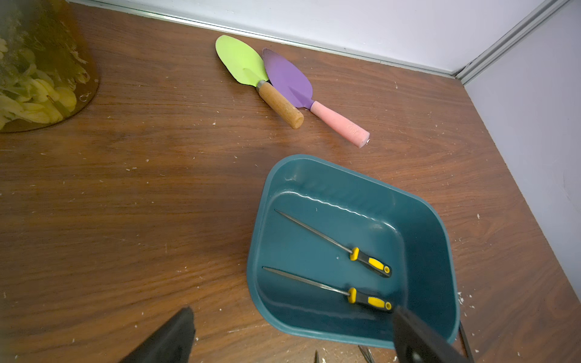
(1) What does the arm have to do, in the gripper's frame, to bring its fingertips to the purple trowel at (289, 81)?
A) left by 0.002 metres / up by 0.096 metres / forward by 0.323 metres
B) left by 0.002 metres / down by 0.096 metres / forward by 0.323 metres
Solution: A)
